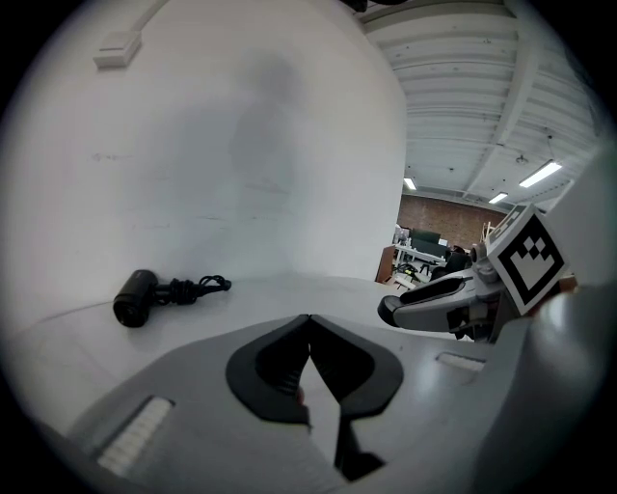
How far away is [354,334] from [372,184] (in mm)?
936

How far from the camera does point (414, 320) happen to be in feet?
0.42

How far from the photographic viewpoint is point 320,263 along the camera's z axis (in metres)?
0.65

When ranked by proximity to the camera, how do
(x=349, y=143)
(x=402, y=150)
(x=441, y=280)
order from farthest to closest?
(x=402, y=150), (x=349, y=143), (x=441, y=280)

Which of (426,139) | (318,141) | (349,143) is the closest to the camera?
(318,141)

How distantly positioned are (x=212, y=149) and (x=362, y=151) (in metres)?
0.70

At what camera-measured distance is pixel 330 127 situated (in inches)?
18.62

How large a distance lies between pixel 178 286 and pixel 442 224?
6.21 meters

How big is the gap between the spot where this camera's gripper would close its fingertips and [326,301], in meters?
0.27

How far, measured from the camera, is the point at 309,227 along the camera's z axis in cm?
54.5

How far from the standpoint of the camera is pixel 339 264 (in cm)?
77.2

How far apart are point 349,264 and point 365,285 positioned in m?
0.39

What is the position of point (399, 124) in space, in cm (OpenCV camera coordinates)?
(85.7, -112.9, 97.8)

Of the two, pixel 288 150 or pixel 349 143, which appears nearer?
pixel 288 150

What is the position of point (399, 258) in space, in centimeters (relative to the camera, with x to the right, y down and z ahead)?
(222.4, 28.8, 315.4)

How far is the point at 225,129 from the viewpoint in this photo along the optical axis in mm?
265

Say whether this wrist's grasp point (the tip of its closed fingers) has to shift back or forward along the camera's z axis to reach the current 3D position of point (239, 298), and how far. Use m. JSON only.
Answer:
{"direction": "forward", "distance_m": 0.211}

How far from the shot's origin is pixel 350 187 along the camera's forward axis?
659mm

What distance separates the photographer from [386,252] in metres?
1.37

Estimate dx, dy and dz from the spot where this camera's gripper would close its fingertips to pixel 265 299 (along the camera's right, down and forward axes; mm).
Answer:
(-110, 78, 227)

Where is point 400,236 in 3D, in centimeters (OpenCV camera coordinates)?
(221.8, -22.3, 310.8)

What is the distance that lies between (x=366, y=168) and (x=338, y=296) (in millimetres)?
712

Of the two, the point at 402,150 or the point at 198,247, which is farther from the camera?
the point at 402,150

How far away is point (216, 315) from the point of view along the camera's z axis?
253mm

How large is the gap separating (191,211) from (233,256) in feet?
0.52

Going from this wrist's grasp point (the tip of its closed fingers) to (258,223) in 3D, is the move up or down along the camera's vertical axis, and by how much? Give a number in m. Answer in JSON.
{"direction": "up", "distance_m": 0.119}
